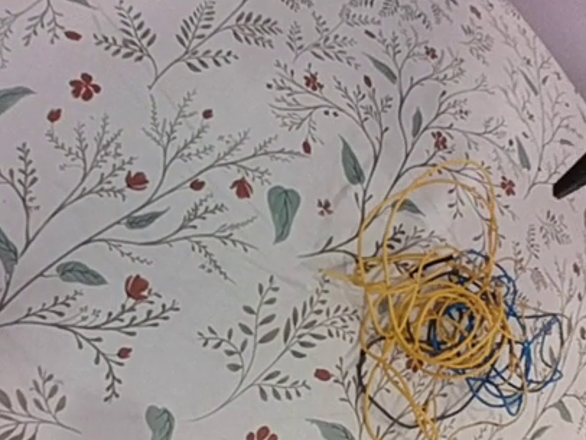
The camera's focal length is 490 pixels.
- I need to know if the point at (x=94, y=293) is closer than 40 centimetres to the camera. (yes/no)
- Yes
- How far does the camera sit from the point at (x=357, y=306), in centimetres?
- It's roughly 26.5 centimetres from the lens.
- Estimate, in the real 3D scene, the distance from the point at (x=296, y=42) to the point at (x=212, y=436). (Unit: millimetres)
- About 247 millimetres apart.
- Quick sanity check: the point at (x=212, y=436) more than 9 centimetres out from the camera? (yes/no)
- Yes
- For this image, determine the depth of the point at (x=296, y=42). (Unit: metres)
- The point at (x=296, y=42) sits about 0.316 metres away.
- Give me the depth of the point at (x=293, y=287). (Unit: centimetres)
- Maybe 25.2 centimetres.
